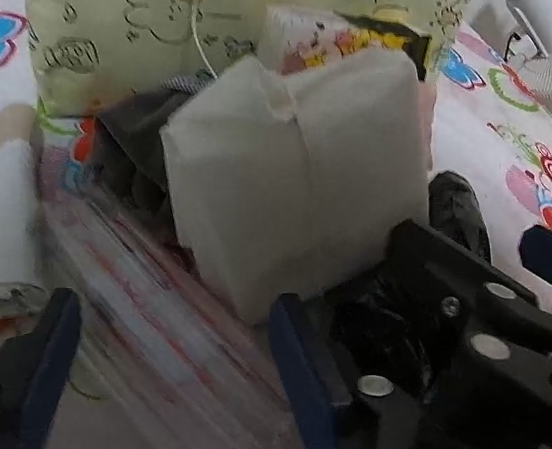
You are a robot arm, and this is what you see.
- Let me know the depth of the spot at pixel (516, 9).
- Somewhere near 61.7 centimeters.
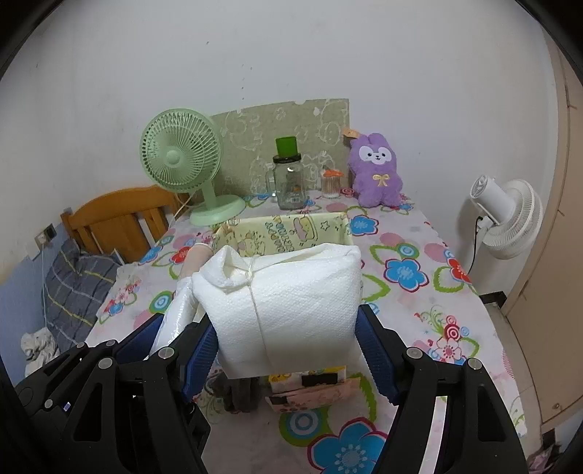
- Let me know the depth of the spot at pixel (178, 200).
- Somewhere near 70.0 centimeters.
